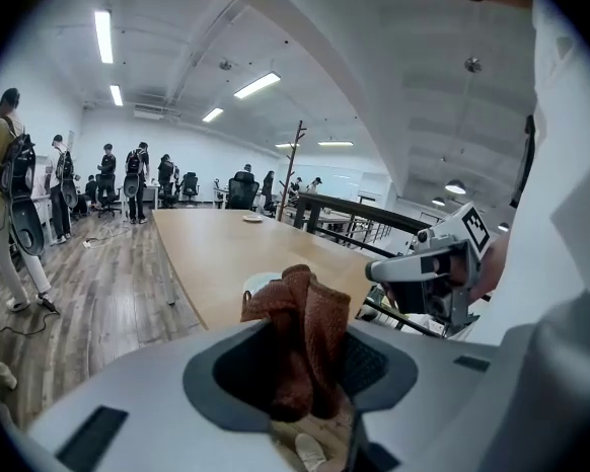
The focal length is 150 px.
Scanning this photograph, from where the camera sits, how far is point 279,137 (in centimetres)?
538.1

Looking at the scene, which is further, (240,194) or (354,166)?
(354,166)

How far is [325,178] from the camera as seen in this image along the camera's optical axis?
5.204 m

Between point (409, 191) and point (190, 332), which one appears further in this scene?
point (409, 191)

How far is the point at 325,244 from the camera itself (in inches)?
32.73

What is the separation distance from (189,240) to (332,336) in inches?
23.97

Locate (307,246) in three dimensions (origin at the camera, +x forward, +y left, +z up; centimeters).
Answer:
(73.4, -6.1, -5.2)

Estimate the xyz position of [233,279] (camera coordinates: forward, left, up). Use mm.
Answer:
(368, 158, -110)

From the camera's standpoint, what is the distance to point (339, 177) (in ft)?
16.407

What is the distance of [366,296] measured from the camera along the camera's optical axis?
40.7cm

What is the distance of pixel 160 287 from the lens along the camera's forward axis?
1.118m

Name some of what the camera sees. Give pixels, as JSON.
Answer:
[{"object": "plate", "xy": [261, 282]}, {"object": "cloth", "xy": [302, 327]}]

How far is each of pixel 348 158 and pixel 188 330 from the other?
18.876ft

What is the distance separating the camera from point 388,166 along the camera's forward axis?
121.35 inches

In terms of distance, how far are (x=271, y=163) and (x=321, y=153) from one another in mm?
2277

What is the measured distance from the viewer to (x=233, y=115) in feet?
13.429

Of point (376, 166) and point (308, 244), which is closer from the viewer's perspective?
point (308, 244)

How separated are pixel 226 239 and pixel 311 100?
426.1cm
